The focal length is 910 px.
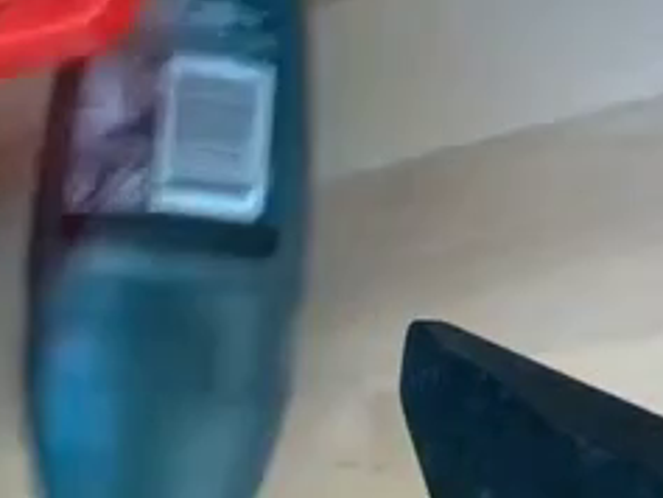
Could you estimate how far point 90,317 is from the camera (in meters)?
0.13

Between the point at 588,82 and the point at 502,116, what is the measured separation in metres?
0.01

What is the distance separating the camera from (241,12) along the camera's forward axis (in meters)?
0.13

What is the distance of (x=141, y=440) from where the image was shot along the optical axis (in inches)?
5.10

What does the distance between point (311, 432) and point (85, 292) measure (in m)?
0.07

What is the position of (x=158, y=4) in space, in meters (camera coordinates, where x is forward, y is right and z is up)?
(0.128, -0.025, 0.035)

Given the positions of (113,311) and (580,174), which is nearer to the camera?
(113,311)

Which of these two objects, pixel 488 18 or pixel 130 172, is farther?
pixel 488 18

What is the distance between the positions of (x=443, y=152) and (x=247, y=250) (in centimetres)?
5.5

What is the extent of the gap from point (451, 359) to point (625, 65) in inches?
3.59

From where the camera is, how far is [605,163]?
178 mm

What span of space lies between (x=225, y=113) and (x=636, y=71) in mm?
80

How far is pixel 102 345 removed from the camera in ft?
0.41

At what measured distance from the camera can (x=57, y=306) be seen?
128mm

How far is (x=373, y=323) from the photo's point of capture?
18.0 centimetres

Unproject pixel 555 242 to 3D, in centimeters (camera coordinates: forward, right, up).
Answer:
(18.1, 3.9, 0.1)

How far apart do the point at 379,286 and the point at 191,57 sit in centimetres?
6.6

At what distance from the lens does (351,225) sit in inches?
6.81

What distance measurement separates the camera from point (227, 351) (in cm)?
13.0

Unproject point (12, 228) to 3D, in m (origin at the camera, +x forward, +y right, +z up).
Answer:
(0.162, -0.059, 0.004)
